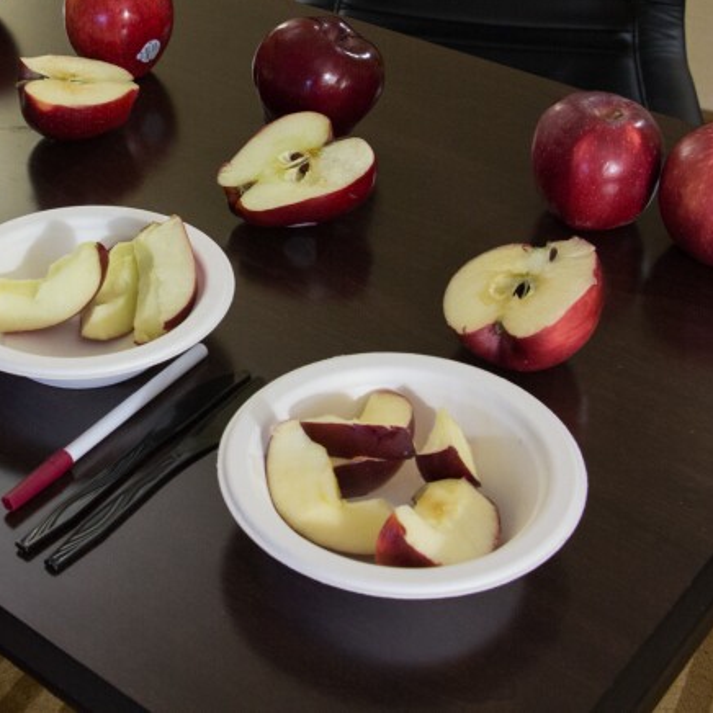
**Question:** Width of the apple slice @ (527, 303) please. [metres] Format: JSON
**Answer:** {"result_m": 0.074}

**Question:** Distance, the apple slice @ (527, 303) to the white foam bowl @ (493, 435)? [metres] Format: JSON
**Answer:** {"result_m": 0.076}

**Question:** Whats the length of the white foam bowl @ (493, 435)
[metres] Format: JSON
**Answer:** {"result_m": 0.159}

